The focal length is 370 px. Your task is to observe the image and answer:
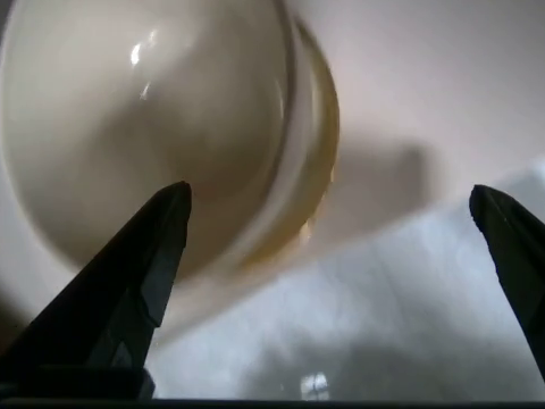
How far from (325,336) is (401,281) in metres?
0.170

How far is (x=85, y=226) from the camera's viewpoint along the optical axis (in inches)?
6.93

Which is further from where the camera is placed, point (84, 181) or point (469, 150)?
point (469, 150)

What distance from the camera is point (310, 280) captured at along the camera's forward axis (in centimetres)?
64.8

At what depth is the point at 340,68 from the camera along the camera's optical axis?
45.6cm

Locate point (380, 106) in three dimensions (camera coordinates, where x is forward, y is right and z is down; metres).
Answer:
(0.447, 0.134, -0.121)

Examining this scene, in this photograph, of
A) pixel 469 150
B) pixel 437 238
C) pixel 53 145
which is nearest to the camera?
pixel 53 145

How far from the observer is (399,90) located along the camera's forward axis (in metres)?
0.435

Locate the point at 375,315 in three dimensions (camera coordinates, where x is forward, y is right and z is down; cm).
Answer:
(59.9, 17.0, 18.3)

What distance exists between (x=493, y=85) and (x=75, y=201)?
0.414m

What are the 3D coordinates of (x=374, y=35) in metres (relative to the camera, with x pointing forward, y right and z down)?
(0.435, 0.122, -0.203)

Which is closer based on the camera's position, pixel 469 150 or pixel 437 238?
pixel 469 150

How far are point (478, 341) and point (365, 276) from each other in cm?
19.3

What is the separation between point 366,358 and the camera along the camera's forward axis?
61.2 cm

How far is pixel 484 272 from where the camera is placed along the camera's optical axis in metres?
0.519

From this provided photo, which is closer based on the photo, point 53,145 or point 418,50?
point 53,145

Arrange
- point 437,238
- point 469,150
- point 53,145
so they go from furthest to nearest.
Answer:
point 437,238
point 469,150
point 53,145

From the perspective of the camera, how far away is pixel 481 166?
0.402 m

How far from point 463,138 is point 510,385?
38.2 cm

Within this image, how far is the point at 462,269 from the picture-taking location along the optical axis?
1.745 ft

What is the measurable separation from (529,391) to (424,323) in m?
0.170

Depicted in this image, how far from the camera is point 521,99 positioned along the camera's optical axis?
1.230 ft

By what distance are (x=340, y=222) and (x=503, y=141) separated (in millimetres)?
214
